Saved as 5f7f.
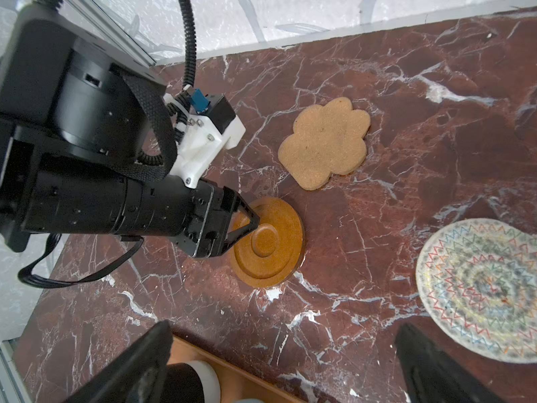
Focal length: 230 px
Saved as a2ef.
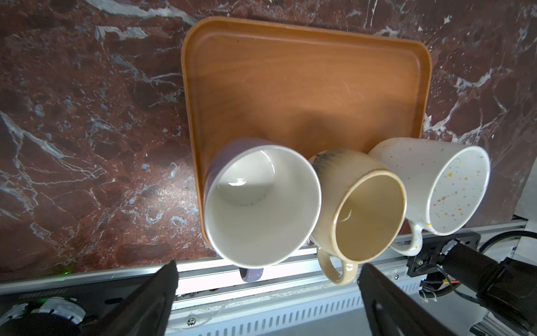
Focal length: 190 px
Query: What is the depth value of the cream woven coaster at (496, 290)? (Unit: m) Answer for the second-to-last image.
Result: about 0.179 m
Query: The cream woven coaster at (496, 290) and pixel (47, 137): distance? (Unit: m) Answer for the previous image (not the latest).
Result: about 0.332 m
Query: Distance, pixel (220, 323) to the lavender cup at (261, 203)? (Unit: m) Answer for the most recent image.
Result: about 0.168 m
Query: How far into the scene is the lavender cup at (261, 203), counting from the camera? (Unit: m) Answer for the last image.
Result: about 0.216 m
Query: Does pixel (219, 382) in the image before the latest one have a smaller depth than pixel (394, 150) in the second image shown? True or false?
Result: false
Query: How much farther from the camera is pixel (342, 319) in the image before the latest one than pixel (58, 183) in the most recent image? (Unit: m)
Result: 0.067 m
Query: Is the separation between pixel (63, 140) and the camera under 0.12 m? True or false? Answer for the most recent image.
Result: false
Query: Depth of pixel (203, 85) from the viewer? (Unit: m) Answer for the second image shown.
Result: about 0.180 m
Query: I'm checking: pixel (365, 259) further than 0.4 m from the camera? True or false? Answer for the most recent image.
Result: false
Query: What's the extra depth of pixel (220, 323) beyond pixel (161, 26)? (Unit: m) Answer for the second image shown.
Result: about 0.088 m
